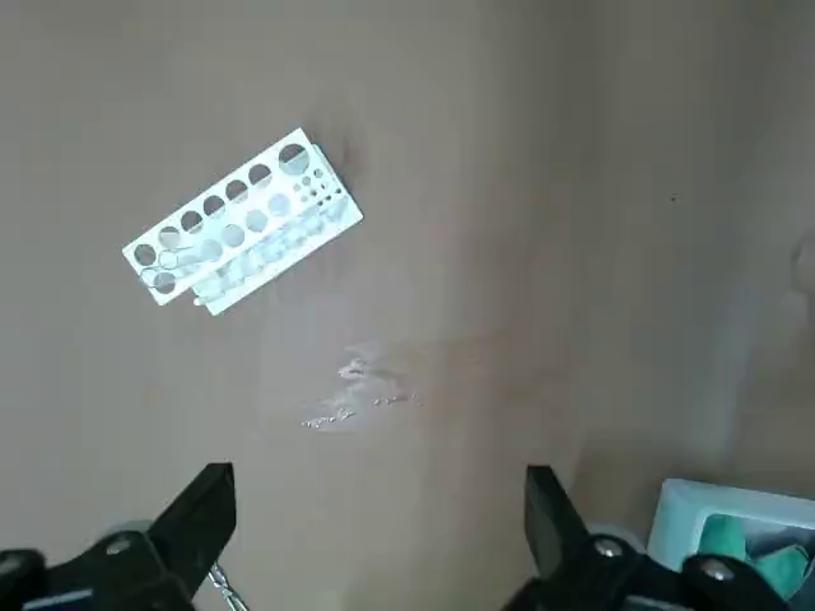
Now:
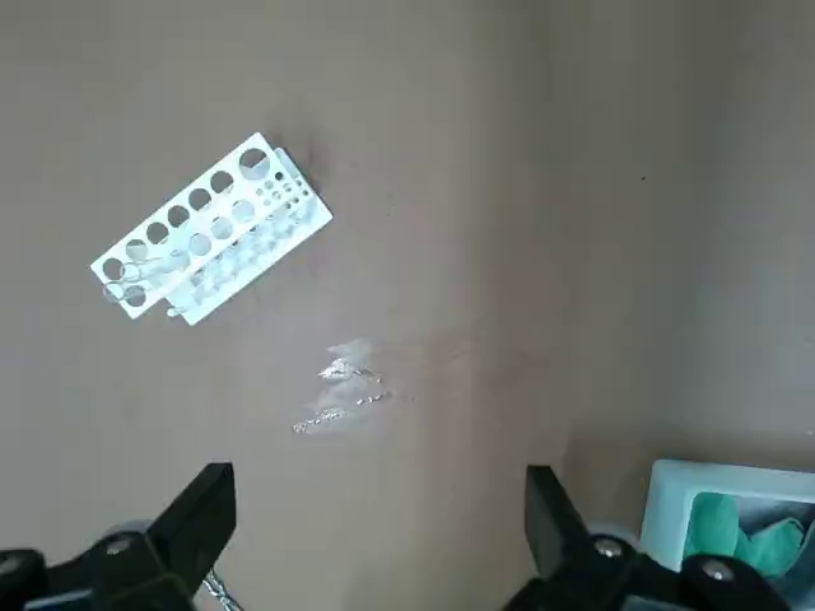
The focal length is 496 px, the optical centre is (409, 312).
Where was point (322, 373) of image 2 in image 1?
[340, 371]
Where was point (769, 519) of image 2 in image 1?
[776, 545]
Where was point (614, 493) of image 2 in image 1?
[622, 509]
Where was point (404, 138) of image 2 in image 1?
[438, 143]
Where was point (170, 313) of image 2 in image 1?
[195, 303]
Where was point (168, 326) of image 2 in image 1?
[192, 316]
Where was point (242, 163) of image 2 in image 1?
[281, 158]
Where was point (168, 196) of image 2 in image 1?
[205, 186]
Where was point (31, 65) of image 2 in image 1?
[75, 48]
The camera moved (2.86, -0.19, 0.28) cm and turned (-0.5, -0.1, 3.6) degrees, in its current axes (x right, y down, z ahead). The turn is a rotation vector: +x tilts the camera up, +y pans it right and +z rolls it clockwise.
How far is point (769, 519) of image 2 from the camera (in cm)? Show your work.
Match in image 1: (776, 545)
Lens distortion: small
Corrected for the turn = (776, 545) rotated by (0.5, 0.1, -3.6) degrees = (790, 517)
Parallax in x = 790 - 769 = 21 px
Pixels from centre = 790 - 409 = 381 px
Depth = (focal length * move right - pixels from centre * move ahead) / parallax = (496 * 2.86 - 381 * 0.28) / 21 = (1418.56 - 106.68) / 21 = 1311.88 / 21 = 62.5 cm
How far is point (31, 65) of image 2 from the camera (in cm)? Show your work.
Match in image 1: (75, 48)
Lens distortion: small
Corrected for the turn = (75, 48) rotated by (0.5, 0.1, -3.6) degrees = (59, 64)
Parallax in x = 59 - 31 = 28 px
Pixels from centre = 59 - 409 = -350 px
Depth = (focal length * move right - pixels from centre * move ahead) / parallax = (496 * 2.86 - (-350) * 0.28) / 28 = (1418.56 - (-98)) / 28 = 1516.56 / 28 = 54.2 cm
